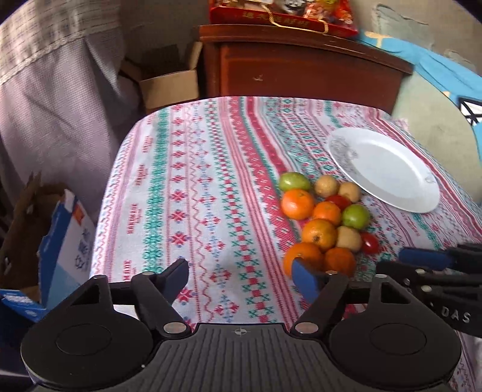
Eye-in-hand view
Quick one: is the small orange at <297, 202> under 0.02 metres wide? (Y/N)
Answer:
N
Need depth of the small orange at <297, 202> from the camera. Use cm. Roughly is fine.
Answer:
Estimated at 21 centimetres.
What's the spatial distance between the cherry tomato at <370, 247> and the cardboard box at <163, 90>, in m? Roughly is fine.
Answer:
About 0.48 metres, straight-line.
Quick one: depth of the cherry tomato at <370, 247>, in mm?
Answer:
Its depth is about 188 millimetres.
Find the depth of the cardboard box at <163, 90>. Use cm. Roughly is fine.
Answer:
42 centimetres.
